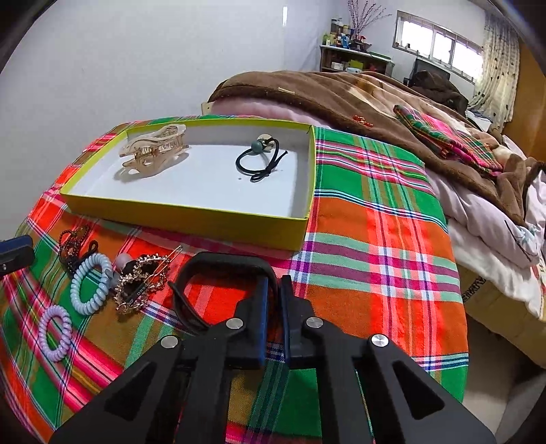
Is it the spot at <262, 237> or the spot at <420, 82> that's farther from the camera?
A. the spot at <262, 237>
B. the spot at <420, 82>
B
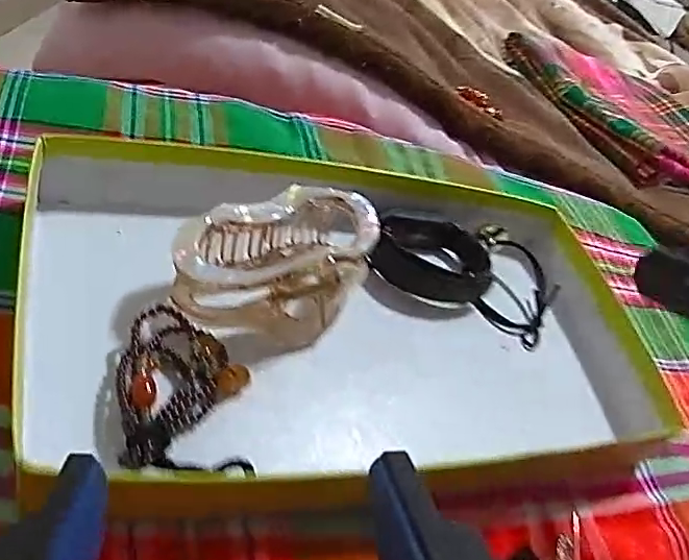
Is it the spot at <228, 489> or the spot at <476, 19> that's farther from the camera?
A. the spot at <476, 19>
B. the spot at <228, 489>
A
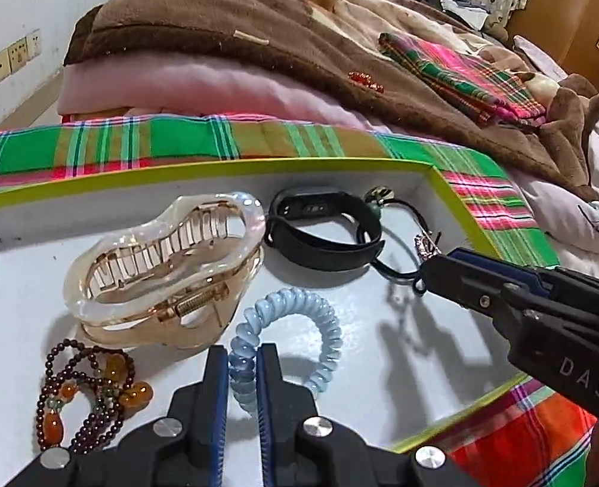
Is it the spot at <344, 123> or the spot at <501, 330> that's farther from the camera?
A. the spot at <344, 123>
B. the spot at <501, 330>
A
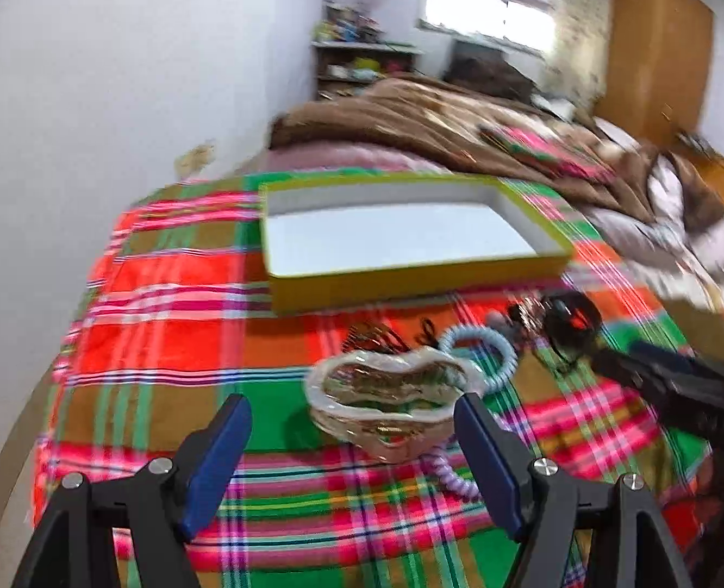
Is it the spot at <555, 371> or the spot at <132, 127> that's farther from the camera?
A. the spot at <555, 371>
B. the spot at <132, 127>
B
